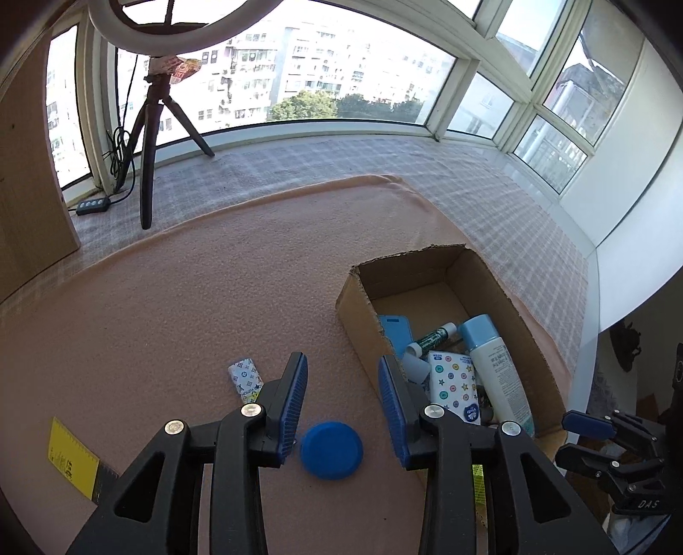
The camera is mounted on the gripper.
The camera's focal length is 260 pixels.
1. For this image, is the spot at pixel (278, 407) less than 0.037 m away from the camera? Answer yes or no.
no
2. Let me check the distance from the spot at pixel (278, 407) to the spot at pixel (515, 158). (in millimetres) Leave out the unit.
1595
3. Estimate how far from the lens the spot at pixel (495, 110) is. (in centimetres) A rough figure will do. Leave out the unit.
87
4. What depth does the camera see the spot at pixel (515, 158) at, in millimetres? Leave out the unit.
1085
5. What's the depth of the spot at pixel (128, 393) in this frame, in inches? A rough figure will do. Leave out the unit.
6
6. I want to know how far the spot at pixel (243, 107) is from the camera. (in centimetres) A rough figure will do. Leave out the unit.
39
